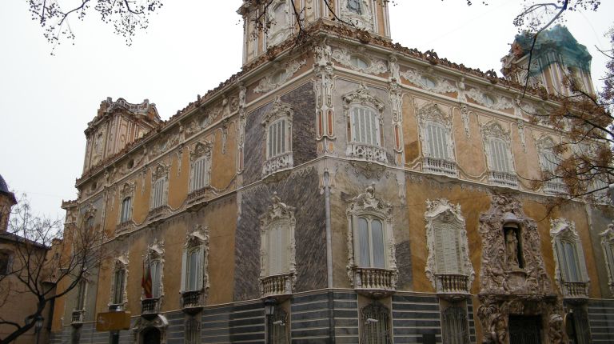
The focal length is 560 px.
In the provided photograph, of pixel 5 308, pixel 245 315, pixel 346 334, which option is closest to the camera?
pixel 346 334

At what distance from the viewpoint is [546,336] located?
22.0 meters

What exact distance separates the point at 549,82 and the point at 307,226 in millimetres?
20550

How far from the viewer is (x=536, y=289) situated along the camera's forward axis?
22547mm

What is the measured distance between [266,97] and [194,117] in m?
6.20

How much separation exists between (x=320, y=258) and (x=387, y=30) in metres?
12.1

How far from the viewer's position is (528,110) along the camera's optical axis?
27.3 m

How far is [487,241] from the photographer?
22594 millimetres

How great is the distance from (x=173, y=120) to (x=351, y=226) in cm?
1395

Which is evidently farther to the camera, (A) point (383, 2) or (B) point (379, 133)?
(A) point (383, 2)

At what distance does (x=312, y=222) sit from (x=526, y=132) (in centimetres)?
1295

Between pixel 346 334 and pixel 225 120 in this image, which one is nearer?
pixel 346 334

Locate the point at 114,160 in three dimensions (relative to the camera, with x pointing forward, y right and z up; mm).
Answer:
(35312, -12210, 736)

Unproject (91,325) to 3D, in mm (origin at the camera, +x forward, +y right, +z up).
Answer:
(32594, -12629, -8974)

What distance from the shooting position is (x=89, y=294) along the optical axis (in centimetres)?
3406

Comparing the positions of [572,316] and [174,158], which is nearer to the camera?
[572,316]

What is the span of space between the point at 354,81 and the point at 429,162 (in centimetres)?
443

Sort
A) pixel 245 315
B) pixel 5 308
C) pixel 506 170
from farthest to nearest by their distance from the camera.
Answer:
1. pixel 5 308
2. pixel 506 170
3. pixel 245 315

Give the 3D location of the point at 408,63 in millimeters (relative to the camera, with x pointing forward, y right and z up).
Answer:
(23547, 4316, 4587)

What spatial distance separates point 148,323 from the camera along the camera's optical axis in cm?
2708

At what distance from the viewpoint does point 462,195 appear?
22.8 meters

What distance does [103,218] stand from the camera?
116ft

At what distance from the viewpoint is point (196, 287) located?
81.5 feet
